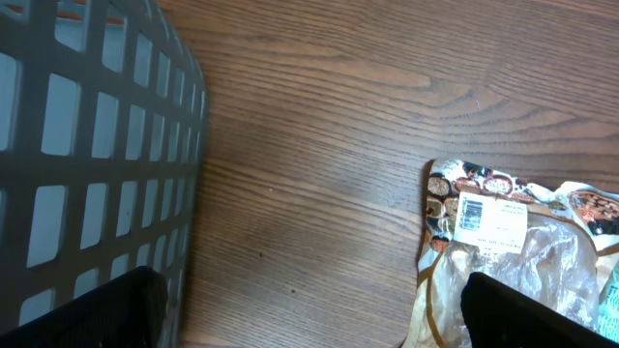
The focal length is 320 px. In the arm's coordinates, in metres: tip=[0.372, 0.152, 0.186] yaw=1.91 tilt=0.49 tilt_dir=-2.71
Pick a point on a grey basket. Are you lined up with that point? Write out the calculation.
Grey basket: at (103, 97)
Spot straight below the gripper: (320, 217)
Gap right in the image: about -0.090 m
Gap up in the image: about 0.068 m
Image right, in the arm's axes = (cos(yaw), sin(yaw)) = (cos(1.91), sin(1.91)) = (-0.333, 0.943)
Image up, in the arm's axes = (-sin(yaw), cos(yaw)) = (-0.943, -0.333)
Move = gap right * image right + gap up * image up = -0.090 * (-0.333, 0.943) + 0.068 * (-0.943, -0.333) = (-0.034, -0.108) m
New position = tip + move = (0.372, 0.152) + (-0.034, -0.108) = (0.338, 0.044) m
Distance to move = sqrt((-0.034)^2 + (-0.108)^2) = 0.113 m
Lined up (within 0.02 m)? 0.113 >= 0.02, so no
